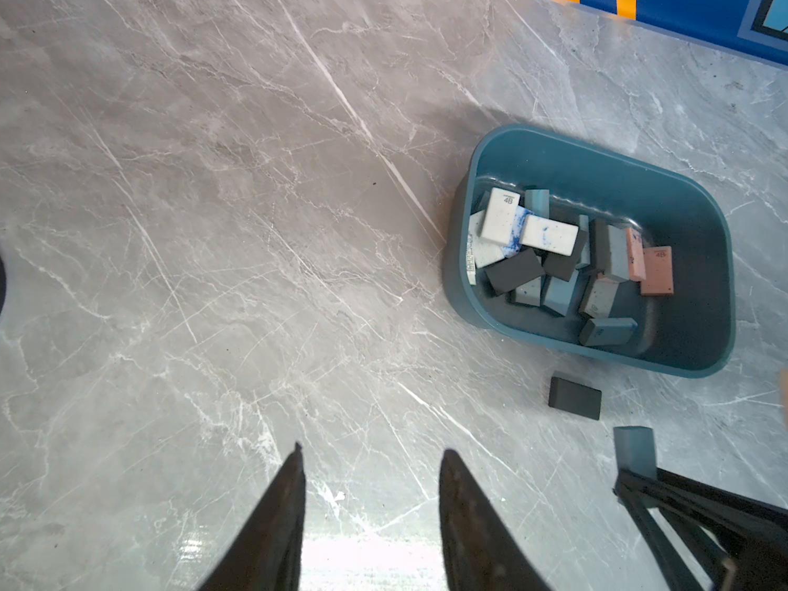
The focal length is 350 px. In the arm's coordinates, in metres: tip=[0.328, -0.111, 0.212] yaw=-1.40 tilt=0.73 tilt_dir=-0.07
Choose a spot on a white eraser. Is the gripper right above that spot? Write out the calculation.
White eraser: at (549, 235)
Spot straight below the gripper: (325, 399)
Offset right in the image ≈ 0.187 m
Offset up in the image ≈ 0.127 m
Image right, in the arm's axes = (cos(yaw), sin(yaw)) = (cos(-1.40), sin(-1.40)) = (0.170, -0.985)
Image up, in the arm's axes = (-sin(yaw), cos(yaw)) = (0.985, 0.170)
Move = offset right · image right + offset up · image up = 0.187 · (0.170, -0.985) + 0.127 · (0.985, 0.170) = (0.157, -0.163) m
New position = tip + move = (0.328, -0.111) + (0.157, -0.163) = (0.485, -0.274) m
Distance to move = √(0.157² + (-0.163)²) = 0.226 m
Lined up (within 0.02 m)? 0.226 ≥ 0.02, so no
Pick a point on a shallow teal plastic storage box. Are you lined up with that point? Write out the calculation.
Shallow teal plastic storage box: at (601, 183)
Spot straight below the gripper: (325, 399)
Offset right in the image ≈ 0.249 m
Offset up in the image ≈ 0.179 m
Image right, in the arm's axes = (cos(yaw), sin(yaw)) = (cos(-1.40), sin(-1.40)) = (0.170, -0.985)
Image up, in the arm's axes = (-sin(yaw), cos(yaw)) = (0.985, 0.170)
Move = offset right · image right + offset up · image up = 0.249 · (0.170, -0.985) + 0.179 · (0.985, 0.170) = (0.219, -0.215) m
New position = tip + move = (0.328, -0.111) + (0.219, -0.215) = (0.547, -0.326) m
Distance to move = √(0.219² + (-0.215)²) = 0.307 m
Lined up (within 0.02 m)? 0.307 ≥ 0.02, so no
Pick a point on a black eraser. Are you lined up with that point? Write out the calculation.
Black eraser: at (573, 397)
Spot straight below the gripper: (325, 399)
Offset right in the image ≈ 0.216 m
Offset up in the image ≈ -0.003 m
Image right, in the arm's axes = (cos(yaw), sin(yaw)) = (cos(-1.40), sin(-1.40)) = (0.170, -0.985)
Image up, in the arm's axes = (-sin(yaw), cos(yaw)) = (0.985, 0.170)
Move = offset right · image right + offset up · image up = 0.216 · (0.170, -0.985) + (-0.003) · (0.985, 0.170) = (0.034, -0.213) m
New position = tip + move = (0.328, -0.111) + (0.034, -0.213) = (0.362, -0.324) m
Distance to move = √(0.034² + (-0.213)²) = 0.216 m
Lined up (within 0.02 m)? 0.216 ≥ 0.02, so no
